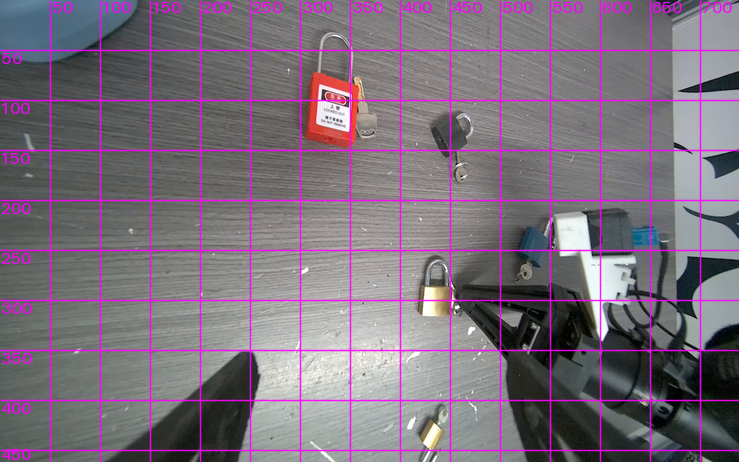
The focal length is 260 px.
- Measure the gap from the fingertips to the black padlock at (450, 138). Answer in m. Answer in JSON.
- {"answer_m": 0.226}
